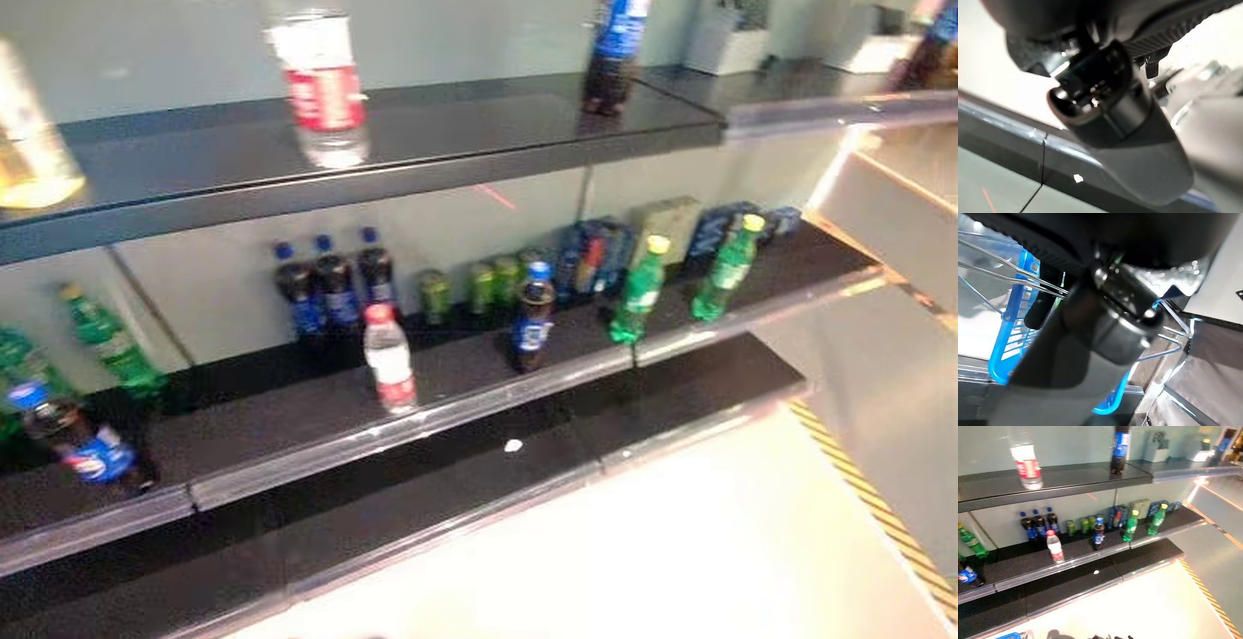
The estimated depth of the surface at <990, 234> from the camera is four hundred two millimetres.
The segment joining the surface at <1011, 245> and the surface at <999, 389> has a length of four hundred seventy-nine millimetres.
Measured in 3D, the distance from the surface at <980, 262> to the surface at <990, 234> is ninety millimetres.
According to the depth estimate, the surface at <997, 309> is four hundred seventy-five millimetres from the camera.
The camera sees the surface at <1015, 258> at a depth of four hundred fifty millimetres.
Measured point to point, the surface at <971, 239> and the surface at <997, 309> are two hundred twenty-one millimetres apart.
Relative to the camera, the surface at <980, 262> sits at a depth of four hundred thirteen millimetres.
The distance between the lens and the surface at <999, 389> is four hundred forty millimetres.
